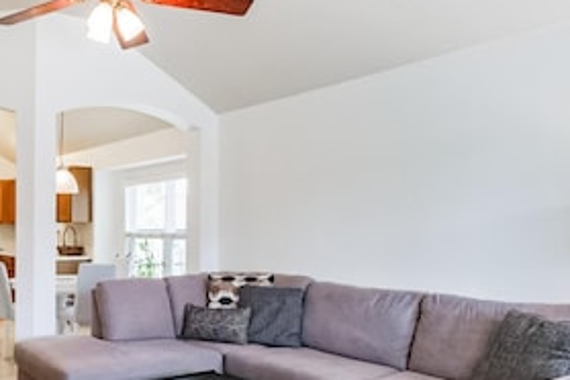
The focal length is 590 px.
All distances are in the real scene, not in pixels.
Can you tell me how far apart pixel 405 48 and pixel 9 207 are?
683 cm

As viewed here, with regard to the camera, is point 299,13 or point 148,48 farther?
point 148,48

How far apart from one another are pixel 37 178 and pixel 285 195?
2032 mm

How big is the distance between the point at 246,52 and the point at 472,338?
2546mm

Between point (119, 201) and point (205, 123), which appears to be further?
point (119, 201)

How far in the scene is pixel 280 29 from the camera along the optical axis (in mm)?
4246

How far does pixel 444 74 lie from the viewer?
13.4 ft

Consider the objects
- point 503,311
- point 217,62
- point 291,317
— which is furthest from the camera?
point 217,62

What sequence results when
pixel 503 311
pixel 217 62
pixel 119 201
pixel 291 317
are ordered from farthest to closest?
pixel 119 201 → pixel 217 62 → pixel 291 317 → pixel 503 311

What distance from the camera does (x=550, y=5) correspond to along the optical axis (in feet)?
11.5

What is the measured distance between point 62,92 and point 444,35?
2.82 m

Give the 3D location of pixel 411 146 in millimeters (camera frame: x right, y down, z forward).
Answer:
(784, -278, 4239)

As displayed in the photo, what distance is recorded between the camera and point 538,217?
3656 mm

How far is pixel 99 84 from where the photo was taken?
4845 mm

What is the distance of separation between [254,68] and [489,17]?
5.67 feet

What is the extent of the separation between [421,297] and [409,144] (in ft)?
3.41

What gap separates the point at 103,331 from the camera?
153 inches

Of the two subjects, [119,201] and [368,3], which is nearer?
[368,3]

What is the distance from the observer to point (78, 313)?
5.91 m

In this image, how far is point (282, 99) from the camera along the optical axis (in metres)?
5.07

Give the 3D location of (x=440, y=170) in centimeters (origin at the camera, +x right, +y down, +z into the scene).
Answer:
(93, -11, 409)

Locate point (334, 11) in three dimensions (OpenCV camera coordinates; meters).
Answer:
(0.26, -1.12, 3.97)

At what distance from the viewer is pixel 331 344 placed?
3961 millimetres
